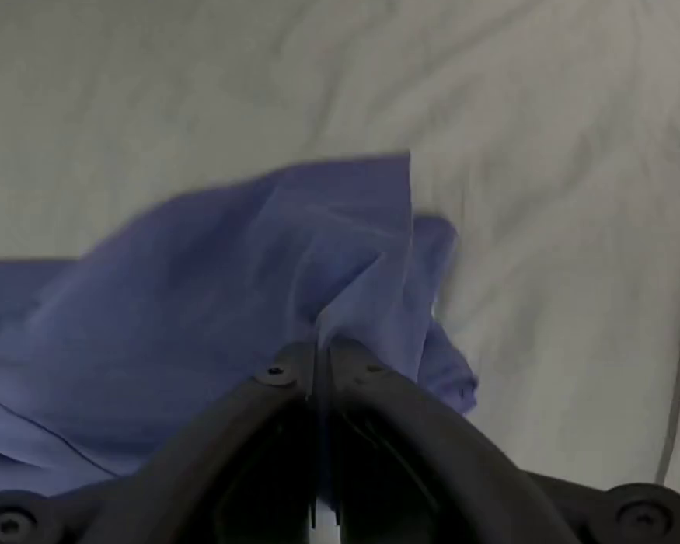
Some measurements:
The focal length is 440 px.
Prompt: Determine whether the spot at (89, 43) is positioned at a distance of less than 0.2 m from the camera.
Response: nope

Prompt: Can you tell how far the spot at (635, 200) is from the camera? Answer in a sentence.
Response: Judging by eye, the spot at (635, 200) is 0.228 m from the camera.

Prompt: Which is farther away in this picture, the spot at (453, 165) or the spot at (652, 380)? Answer in a sentence.
Response: When the spot at (453, 165) and the spot at (652, 380) are compared by camera distance, the farther is the spot at (453, 165).

Prompt: The spot at (295, 106) vs the spot at (321, 195): is the first one farther from the camera?
Response: yep

Prompt: Report the depth value at the spot at (559, 82). Answer in a sentence.
Response: Seen from the camera, the spot at (559, 82) lies at a depth of 0.276 m.

